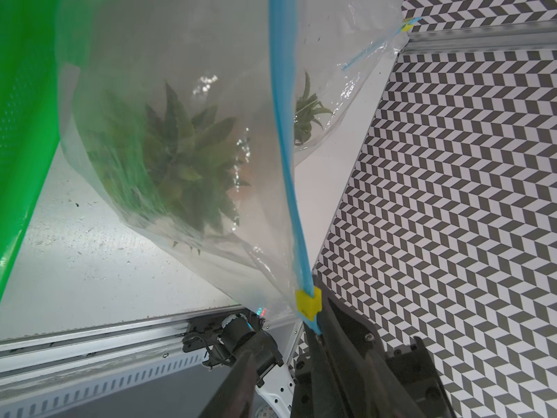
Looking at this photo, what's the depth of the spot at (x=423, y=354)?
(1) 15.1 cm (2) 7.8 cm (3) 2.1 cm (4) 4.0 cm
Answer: (1)
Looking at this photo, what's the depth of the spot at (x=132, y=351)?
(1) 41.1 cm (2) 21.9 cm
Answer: (1)
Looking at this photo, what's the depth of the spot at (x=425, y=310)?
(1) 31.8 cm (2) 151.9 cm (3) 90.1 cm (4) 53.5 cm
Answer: (4)
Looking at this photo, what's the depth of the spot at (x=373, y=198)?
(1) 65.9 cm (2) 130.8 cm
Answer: (1)
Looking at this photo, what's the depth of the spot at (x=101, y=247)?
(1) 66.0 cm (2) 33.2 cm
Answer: (2)
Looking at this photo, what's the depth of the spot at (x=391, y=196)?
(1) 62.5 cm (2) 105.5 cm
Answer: (1)
